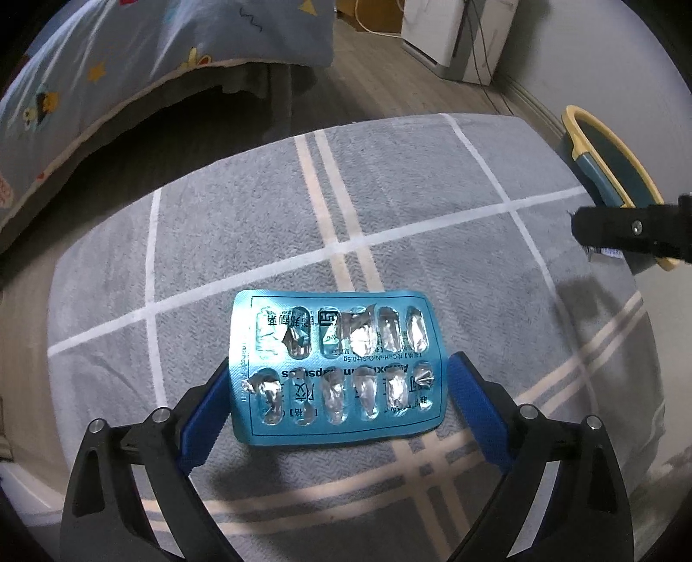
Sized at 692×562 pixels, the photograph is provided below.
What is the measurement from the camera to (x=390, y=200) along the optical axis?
0.16 metres

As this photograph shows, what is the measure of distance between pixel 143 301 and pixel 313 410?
0.12 metres

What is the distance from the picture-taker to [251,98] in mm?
566

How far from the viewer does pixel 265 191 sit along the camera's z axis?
0.513ft

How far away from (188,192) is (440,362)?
7.47 inches

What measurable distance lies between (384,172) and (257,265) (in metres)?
0.10

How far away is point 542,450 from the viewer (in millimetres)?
47

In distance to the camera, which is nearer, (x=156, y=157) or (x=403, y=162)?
(x=403, y=162)

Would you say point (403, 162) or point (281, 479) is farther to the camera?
point (403, 162)

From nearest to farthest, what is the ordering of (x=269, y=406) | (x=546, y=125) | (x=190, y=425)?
(x=190, y=425) < (x=269, y=406) < (x=546, y=125)

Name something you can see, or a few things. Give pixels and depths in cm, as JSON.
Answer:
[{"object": "torn blue foil blister pack", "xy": [335, 372], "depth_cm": 10.5}]

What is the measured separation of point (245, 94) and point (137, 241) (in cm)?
69.4

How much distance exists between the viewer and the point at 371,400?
0.341ft

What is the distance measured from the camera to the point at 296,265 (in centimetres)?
14.0

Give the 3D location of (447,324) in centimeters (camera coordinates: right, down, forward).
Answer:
(5.2, 2.0, 13.0)

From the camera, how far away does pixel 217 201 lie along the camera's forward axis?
0.15m

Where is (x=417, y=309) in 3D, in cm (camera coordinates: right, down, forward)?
(3.4, 1.1, 12.4)

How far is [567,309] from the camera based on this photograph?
13.2 centimetres
